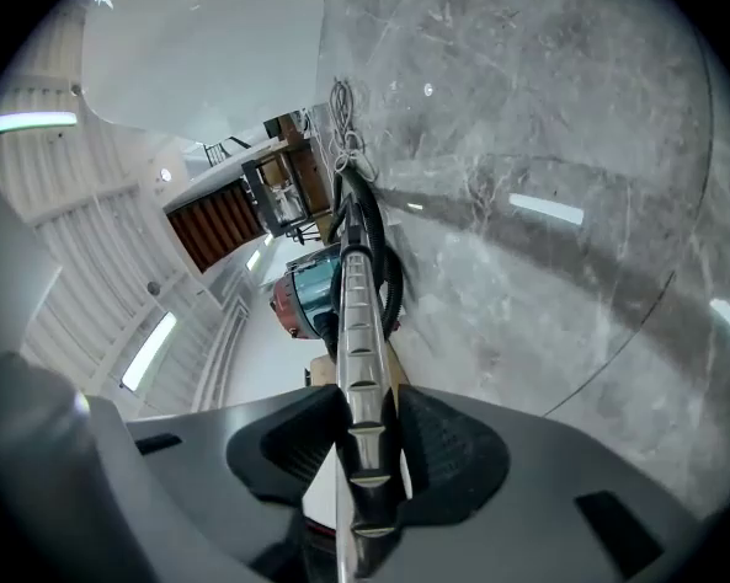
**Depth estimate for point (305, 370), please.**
approximately 2.30m

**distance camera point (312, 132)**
approximately 1.22m

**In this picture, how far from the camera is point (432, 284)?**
approximately 0.31m

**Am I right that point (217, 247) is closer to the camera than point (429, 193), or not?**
no

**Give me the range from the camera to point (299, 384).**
approximately 2.19m

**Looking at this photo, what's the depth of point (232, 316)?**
approximately 3.21m

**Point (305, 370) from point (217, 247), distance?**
approximately 3.13m

